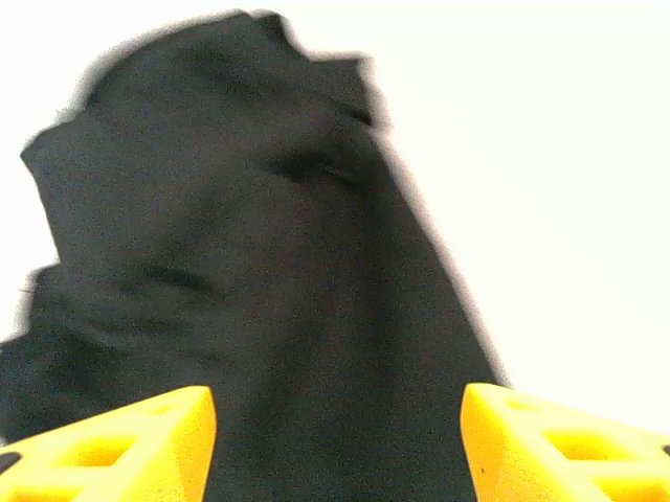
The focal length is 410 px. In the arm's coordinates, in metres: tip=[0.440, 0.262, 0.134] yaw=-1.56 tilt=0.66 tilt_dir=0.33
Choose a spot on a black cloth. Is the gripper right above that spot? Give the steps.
Black cloth: pixel (247, 256)
Going straight down, the gripper lands at: (392, 359)
Gap right in the image ≈ -0.077 m
Gap up in the image ≈ 0.055 m
Image right, in the arm's axes = (cos(yaw), sin(yaw)) = (cos(-1.56), sin(-1.56)) = (0.011, -1.000)
Image up, in the arm's axes = (-sin(yaw), cos(yaw)) = (1.000, 0.011)
Move = gap right · image right + gap up · image up = -0.077 · (0.011, -1.000) + 0.055 · (1.000, 0.011) = (0.054, 0.078) m
Goal = tip + move = (0.440, 0.262) + (0.054, 0.078) = (0.494, 0.340) m
Distance to move = √(0.054² + 0.078²) = 0.095 m
Lined up (within 0.02 m)? 0.095 ≥ 0.02, so no
